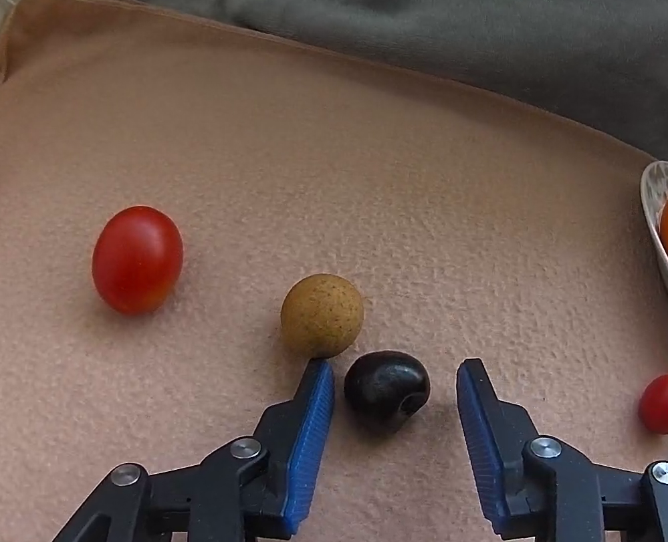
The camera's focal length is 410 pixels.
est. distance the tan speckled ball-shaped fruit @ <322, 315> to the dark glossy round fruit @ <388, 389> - 1.1 inches
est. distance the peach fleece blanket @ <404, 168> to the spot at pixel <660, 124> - 7.6 inches
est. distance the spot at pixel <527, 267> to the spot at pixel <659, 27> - 6.6 inches
